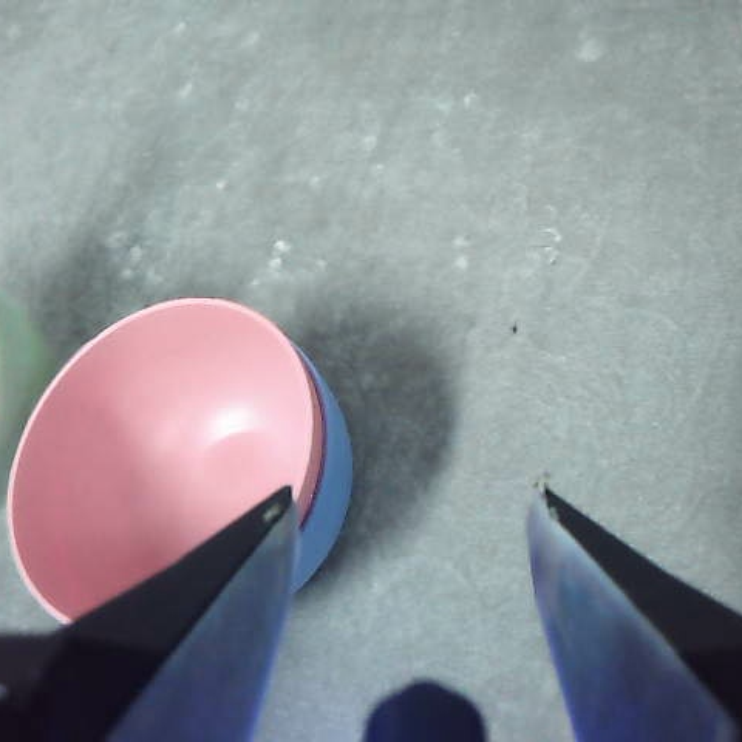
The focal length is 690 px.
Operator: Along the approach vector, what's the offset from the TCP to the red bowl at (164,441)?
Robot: 21.9 centimeters
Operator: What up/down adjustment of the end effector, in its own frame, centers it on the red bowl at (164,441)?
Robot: Down: 9.9 centimeters
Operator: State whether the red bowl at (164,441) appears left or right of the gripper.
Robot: Left
